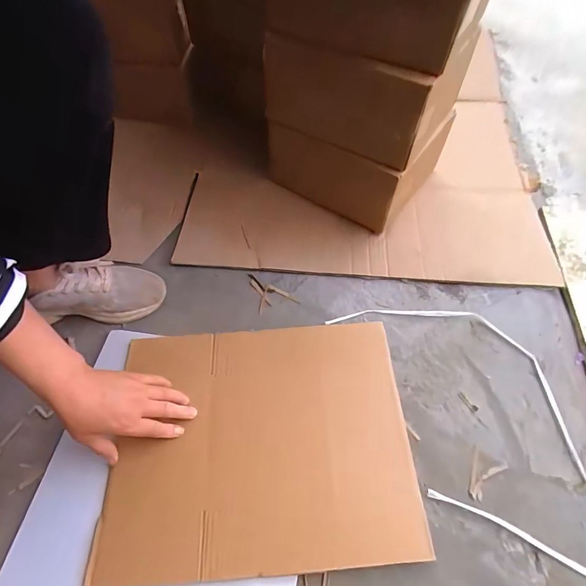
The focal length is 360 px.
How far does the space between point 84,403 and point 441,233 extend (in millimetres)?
615

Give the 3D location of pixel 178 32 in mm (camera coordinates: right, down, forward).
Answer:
(-231, -524, 730)

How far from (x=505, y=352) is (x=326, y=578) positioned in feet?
1.310

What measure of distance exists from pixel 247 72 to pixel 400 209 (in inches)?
18.62

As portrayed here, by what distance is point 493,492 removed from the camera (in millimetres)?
453

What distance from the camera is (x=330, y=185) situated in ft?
2.158

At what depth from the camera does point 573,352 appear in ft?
1.843

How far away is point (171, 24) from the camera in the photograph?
0.714m

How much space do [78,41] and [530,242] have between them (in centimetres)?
71.4

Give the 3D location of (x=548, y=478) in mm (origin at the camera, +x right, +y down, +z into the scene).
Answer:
(324, 235, 459)

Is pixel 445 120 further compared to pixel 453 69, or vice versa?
pixel 445 120

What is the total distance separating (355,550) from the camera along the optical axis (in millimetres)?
407

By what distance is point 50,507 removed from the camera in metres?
0.449

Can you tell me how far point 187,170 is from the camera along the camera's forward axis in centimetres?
76.8

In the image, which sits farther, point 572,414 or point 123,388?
point 572,414

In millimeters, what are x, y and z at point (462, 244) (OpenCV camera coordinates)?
(302, -87, 647)

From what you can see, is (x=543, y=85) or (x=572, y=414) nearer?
(x=572, y=414)

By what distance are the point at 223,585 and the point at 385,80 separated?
2.212ft

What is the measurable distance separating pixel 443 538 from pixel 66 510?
0.460 metres

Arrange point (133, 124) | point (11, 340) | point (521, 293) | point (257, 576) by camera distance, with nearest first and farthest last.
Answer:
point (11, 340) → point (257, 576) → point (521, 293) → point (133, 124)

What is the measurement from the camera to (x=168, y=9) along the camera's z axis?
2.219ft

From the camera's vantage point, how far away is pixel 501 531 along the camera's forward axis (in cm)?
43.2

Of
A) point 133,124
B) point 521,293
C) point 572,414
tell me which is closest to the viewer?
point 572,414
